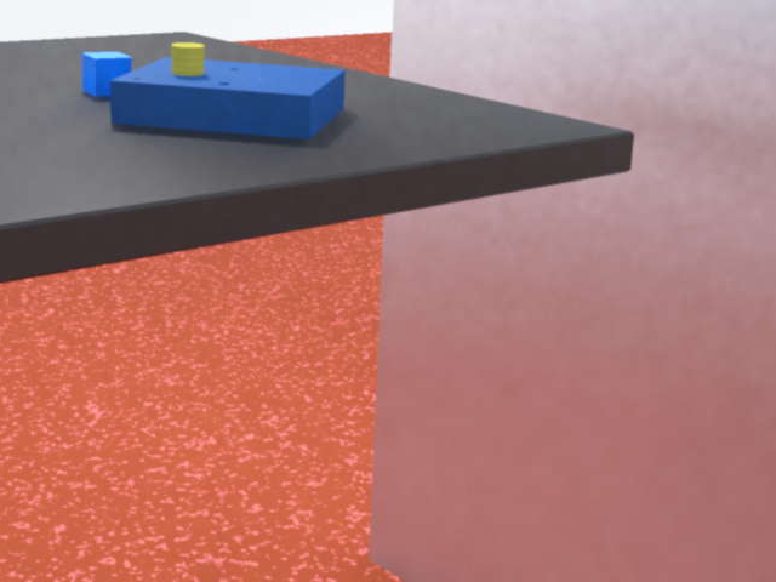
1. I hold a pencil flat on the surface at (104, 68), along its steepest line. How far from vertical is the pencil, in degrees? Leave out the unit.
0
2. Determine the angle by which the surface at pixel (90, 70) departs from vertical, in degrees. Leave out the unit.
0
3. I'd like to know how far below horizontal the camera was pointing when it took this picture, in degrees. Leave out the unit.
18
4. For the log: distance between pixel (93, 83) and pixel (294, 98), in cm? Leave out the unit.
19.7
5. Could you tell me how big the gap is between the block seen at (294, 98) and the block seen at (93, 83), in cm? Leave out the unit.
2.4
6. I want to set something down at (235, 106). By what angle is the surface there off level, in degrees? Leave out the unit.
90
